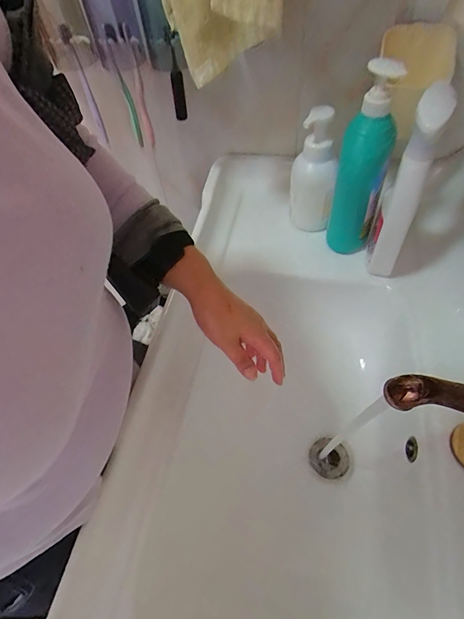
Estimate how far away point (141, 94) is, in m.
0.585
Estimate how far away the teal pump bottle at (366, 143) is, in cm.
54.1
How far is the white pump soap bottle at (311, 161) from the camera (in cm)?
58.2
